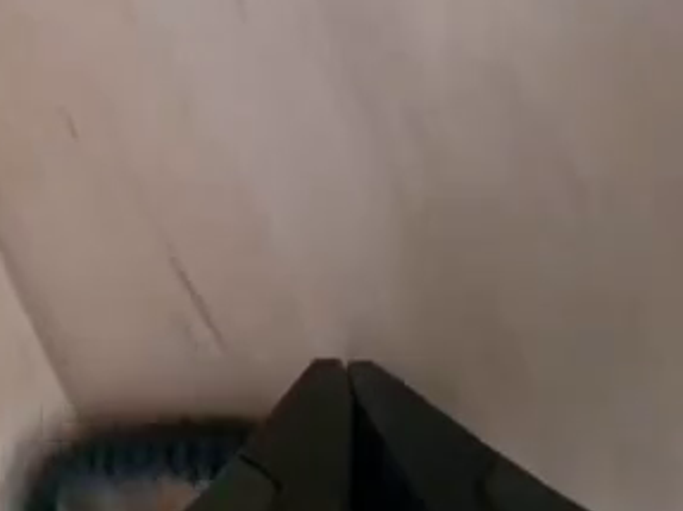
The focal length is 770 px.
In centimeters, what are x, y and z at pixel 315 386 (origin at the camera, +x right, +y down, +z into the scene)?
(-0.3, 1.6, 9.6)

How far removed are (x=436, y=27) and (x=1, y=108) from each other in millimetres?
69

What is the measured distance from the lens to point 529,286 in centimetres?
9.8

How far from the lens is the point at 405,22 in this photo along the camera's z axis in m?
0.097

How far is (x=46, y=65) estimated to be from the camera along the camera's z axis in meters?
0.113

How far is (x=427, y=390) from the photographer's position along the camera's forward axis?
0.344 ft

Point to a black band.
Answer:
[134, 474]

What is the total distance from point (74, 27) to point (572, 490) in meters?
0.095

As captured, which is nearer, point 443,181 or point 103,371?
point 443,181

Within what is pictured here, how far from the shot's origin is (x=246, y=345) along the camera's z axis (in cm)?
11.2

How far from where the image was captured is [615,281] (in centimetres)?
9.5

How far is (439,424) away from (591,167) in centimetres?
3.6

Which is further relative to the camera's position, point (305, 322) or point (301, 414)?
point (305, 322)

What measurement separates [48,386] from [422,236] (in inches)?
2.67

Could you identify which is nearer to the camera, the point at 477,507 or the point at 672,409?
the point at 477,507

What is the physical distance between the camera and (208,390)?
11.5 centimetres

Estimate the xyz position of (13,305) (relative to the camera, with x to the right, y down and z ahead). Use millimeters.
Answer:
(-55, 8, 124)

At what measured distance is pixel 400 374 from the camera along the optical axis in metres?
0.106
